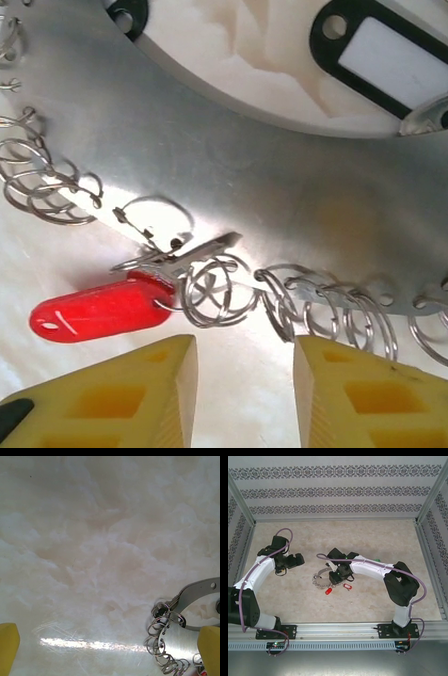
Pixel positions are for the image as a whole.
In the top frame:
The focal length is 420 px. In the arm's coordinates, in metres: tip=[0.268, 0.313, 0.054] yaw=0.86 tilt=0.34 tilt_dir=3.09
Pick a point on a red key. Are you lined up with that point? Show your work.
Red key: at (99, 309)
Going straight down, the gripper lands at: (274, 280)
Gap right in the image ≈ -0.058 m
Gap up in the image ≈ -0.011 m
Image right, in the arm's axes = (cos(yaw), sin(yaw)) = (cos(0.86), sin(0.86)) = (0.652, 0.758)
Image up, in the arm's axes = (-sin(yaw), cos(yaw)) = (-0.758, 0.652)
Move = gap right × image right + gap up × image up = -0.058 × (0.652, 0.758) + (-0.011) × (-0.758, 0.652) = (-0.029, -0.051) m
Target = tip + move = (0.268, 0.313) + (-0.029, -0.051) = (0.239, 0.262) m
Length of the move = √((-0.029)² + (-0.051)²) = 0.059 m
Lined up (within 0.02 m)? 0.059 ≥ 0.02, so no
